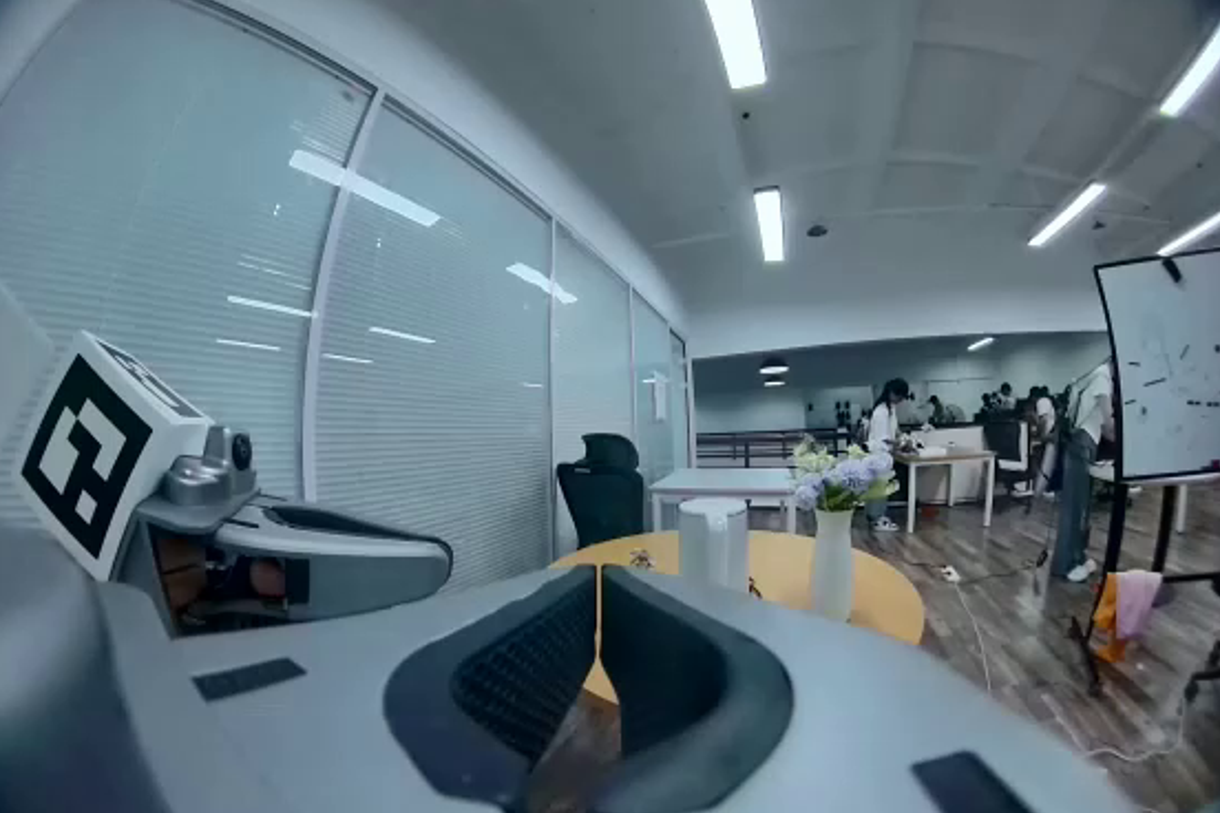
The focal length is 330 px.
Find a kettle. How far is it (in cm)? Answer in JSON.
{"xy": [712, 546], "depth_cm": 49.5}
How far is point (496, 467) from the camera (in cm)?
126.7
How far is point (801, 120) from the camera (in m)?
2.053
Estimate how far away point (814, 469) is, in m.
0.546
